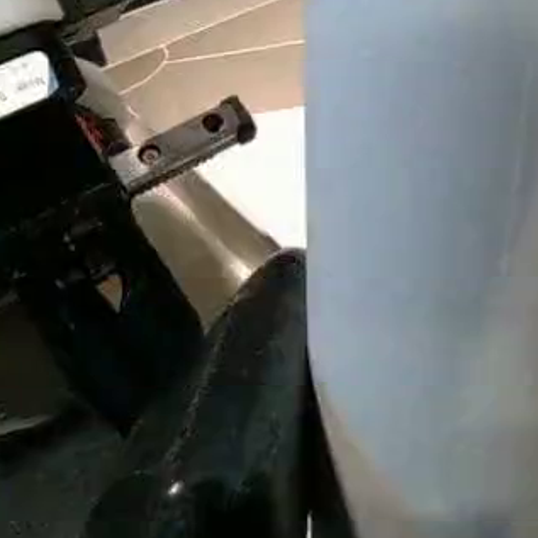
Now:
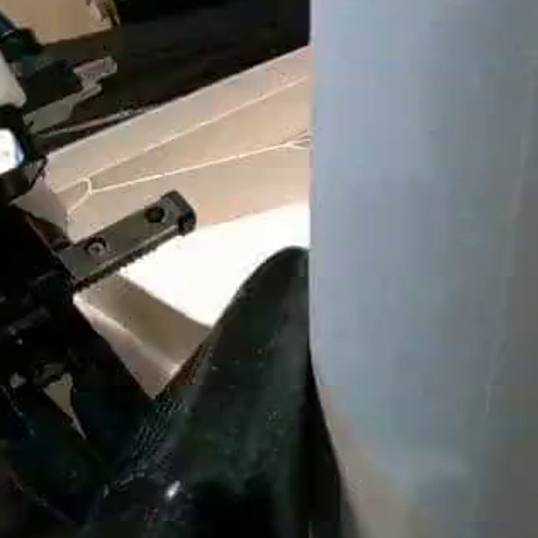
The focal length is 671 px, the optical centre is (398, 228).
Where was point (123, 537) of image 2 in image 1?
on the gripper
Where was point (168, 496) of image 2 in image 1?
on the gripper
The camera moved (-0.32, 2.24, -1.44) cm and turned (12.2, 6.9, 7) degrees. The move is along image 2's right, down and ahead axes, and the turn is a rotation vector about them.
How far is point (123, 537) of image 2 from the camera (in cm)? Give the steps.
Same point in image 1: it moves with the camera, so can't triangulate
Estimated depth ~ 5.1 cm
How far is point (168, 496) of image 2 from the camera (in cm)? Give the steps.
Same point in image 1: it moves with the camera, so can't triangulate
Estimated depth ~ 5.3 cm
